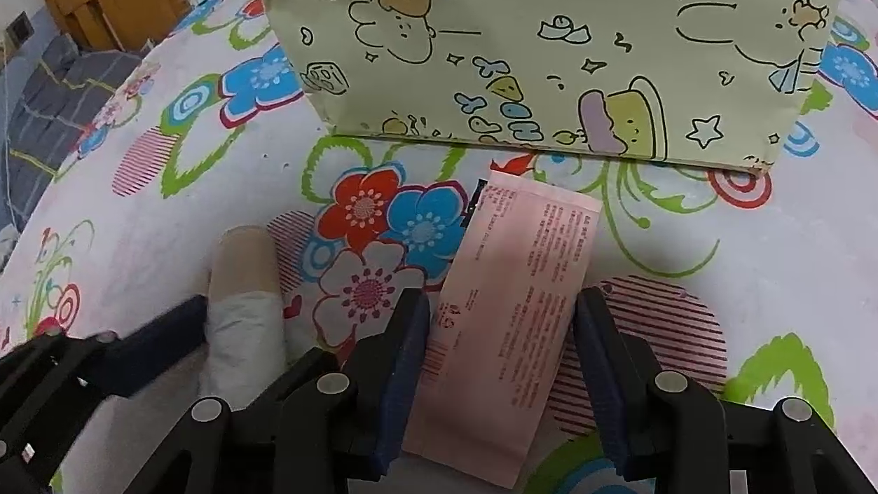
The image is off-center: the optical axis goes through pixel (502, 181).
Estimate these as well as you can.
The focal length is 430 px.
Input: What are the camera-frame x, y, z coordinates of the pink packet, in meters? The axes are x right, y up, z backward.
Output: (0.004, -0.026, -0.120)
